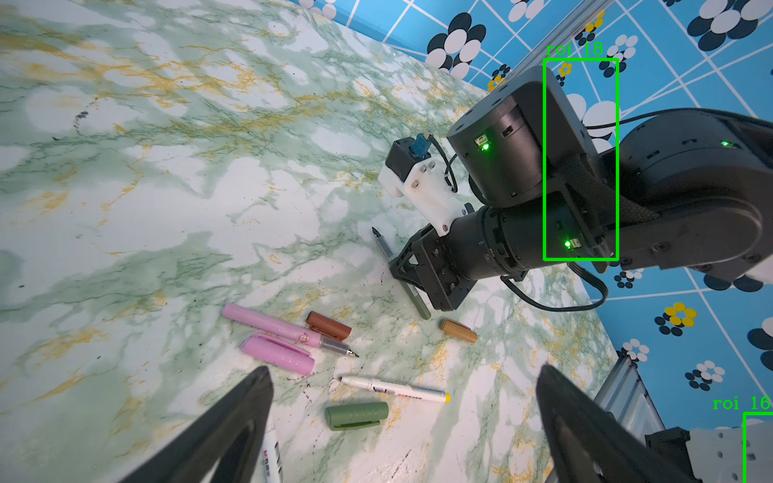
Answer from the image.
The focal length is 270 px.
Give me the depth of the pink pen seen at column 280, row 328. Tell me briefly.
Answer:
Estimated at 8.8 inches.
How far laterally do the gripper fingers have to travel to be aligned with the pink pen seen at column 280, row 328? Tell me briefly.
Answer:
Probably 3.9 inches left.
